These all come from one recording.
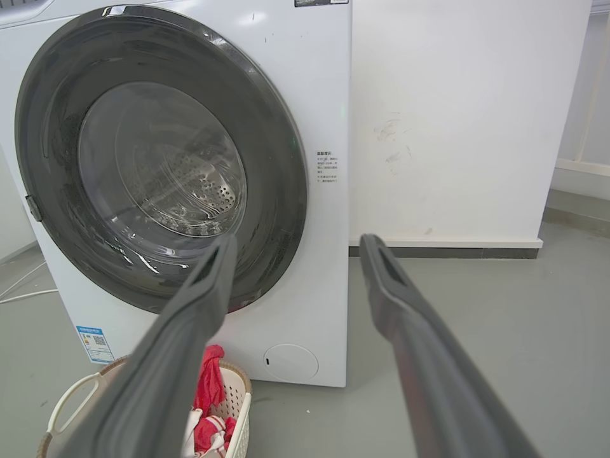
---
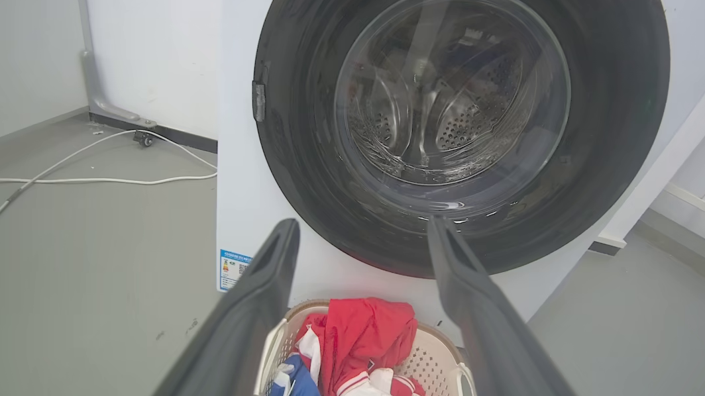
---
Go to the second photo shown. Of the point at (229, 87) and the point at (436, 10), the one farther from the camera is the point at (229, 87).
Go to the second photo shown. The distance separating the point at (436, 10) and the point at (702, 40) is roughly 12.4 inches.
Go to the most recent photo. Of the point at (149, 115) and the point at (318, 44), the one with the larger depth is the point at (149, 115).
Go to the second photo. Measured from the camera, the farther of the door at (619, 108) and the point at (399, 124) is the point at (399, 124).
